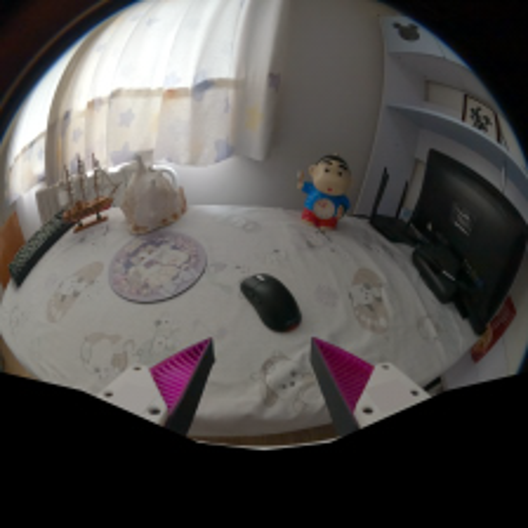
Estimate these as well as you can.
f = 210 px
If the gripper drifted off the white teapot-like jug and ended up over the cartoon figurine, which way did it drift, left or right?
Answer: Right
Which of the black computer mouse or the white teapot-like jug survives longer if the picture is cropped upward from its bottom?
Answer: The white teapot-like jug
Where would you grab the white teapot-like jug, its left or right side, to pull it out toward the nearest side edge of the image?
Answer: Left
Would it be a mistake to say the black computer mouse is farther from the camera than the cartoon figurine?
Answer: Yes
